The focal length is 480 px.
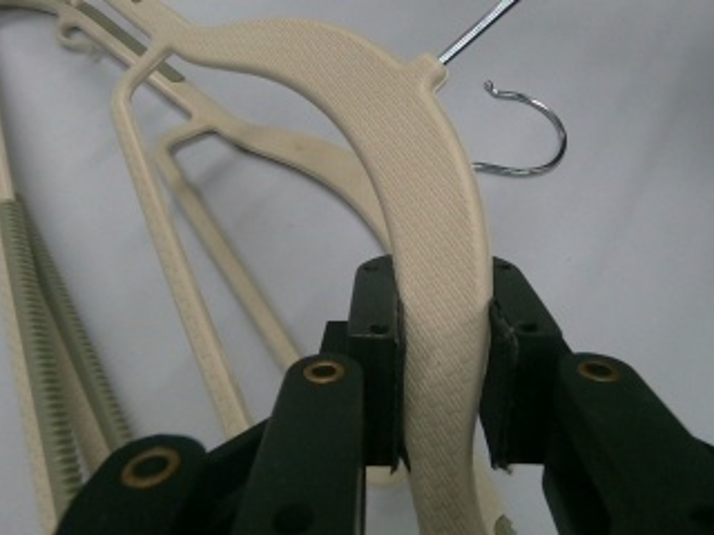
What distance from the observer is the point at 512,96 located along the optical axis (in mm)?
210

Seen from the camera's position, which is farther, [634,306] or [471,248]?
[634,306]

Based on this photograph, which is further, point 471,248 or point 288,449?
point 471,248

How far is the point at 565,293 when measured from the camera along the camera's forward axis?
16.4 centimetres

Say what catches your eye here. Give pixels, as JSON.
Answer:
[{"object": "top hanger", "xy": [425, 168]}]

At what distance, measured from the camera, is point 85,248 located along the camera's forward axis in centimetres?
16.9

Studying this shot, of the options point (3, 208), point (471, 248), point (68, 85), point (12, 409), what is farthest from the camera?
point (68, 85)

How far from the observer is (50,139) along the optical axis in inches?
7.59

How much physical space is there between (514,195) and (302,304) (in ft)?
0.30

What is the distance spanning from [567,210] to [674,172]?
5.4cm

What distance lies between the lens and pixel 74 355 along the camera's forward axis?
0.15 m

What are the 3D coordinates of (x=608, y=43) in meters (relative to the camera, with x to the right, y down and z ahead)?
(0.124, -0.111, 0.230)

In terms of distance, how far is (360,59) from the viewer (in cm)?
8.2

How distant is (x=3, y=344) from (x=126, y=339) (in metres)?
0.04

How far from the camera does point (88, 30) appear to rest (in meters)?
0.22

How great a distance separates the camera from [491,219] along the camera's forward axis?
0.18 m

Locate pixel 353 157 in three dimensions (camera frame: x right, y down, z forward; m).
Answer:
(-0.001, -0.043, 0.187)

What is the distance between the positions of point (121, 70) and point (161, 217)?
9.1 centimetres
